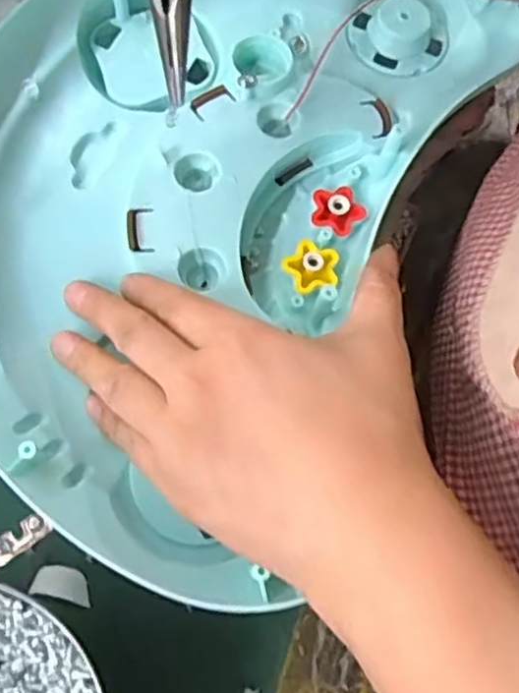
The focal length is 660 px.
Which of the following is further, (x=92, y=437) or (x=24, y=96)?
(x=24, y=96)

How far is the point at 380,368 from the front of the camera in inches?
9.11

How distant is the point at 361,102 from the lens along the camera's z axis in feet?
1.074

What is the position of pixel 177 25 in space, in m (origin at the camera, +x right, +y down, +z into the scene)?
(-0.030, -0.120, 0.237)

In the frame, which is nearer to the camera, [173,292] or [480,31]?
[173,292]

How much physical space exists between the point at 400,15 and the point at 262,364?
0.729 ft

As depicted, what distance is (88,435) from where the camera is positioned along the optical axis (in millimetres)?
268

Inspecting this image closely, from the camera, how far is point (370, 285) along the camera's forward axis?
0.833 ft

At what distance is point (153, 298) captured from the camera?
267mm

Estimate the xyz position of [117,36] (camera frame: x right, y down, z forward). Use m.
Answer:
(-0.075, -0.163, 0.334)

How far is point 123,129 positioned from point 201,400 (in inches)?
6.45

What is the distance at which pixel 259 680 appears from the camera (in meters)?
0.288

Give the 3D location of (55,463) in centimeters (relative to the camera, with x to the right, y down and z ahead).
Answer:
(-7.8, 4.5, 25.3)

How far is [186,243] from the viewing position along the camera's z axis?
297 mm

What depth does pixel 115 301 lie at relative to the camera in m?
0.270

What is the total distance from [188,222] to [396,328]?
0.113 meters

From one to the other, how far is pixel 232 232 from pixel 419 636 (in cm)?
18.4

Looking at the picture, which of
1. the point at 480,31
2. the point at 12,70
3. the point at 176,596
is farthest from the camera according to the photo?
the point at 480,31

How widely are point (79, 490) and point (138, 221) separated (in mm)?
122

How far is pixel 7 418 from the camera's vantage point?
0.833 feet

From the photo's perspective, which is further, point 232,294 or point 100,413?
point 232,294

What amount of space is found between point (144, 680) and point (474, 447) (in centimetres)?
16.5

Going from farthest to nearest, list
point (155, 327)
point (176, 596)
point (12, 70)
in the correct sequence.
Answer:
point (12, 70) → point (155, 327) → point (176, 596)
